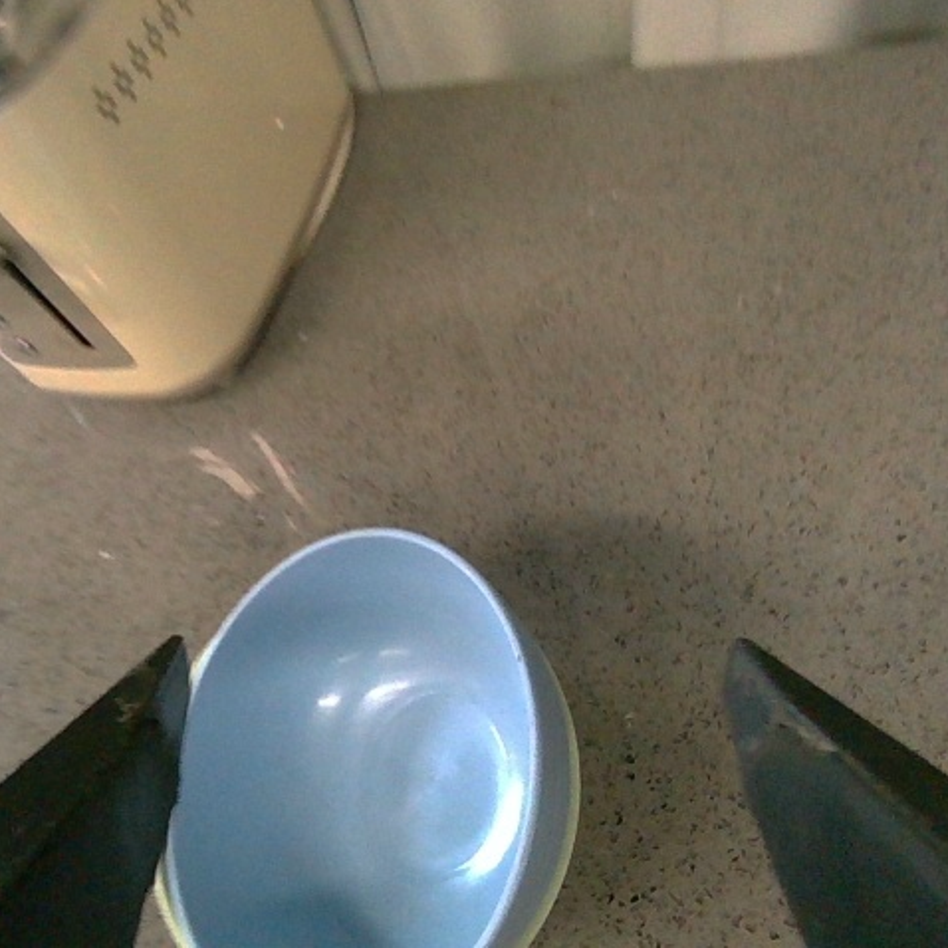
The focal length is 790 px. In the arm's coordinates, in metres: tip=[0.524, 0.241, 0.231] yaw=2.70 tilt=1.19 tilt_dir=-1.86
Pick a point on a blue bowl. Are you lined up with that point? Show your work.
Blue bowl: at (379, 794)
Going straight down, the gripper lands at: (614, 891)
Error right in the picture ≈ -0.075 m
Error up in the picture ≈ 0.034 m
Picture right, in the arm's axes = (cos(yaw), sin(yaw)) = (cos(2.70), sin(2.70)) = (-0.904, 0.427)
Picture up, in the arm's axes = (-sin(yaw), cos(yaw)) = (-0.427, -0.904)
Move = error right * picture right + error up * picture up = -0.075 * (-0.904, 0.427) + 0.034 * (-0.427, -0.904) = (0.053, -0.063) m
New position = tip + move = (0.524, 0.241) + (0.053, -0.063) = (0.577, 0.178) m
Length of the move = sqrt(0.053^2 + (-0.063)^2) = 0.082 m
Lined up (within 0.02 m)? 0.082 >= 0.02, so no
